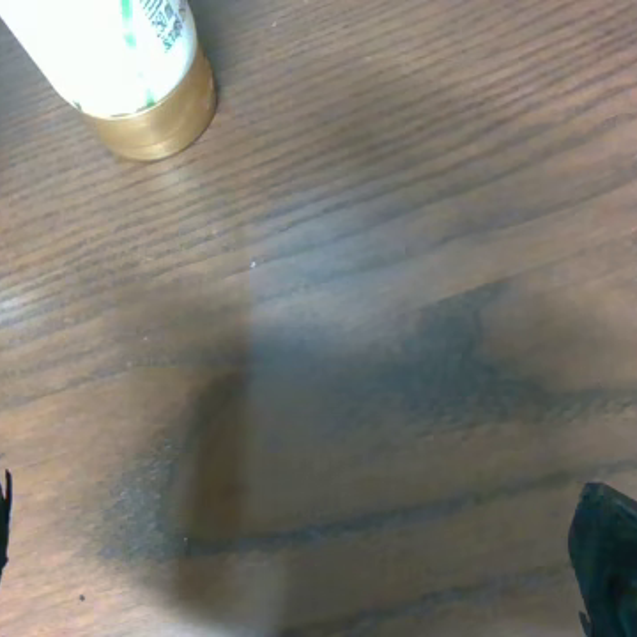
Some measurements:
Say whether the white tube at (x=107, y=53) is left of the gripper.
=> yes
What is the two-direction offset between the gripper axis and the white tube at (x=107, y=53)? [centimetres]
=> left by 4.9 centimetres, up by 7.1 centimetres
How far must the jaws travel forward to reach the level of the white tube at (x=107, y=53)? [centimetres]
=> around 9.6 centimetres
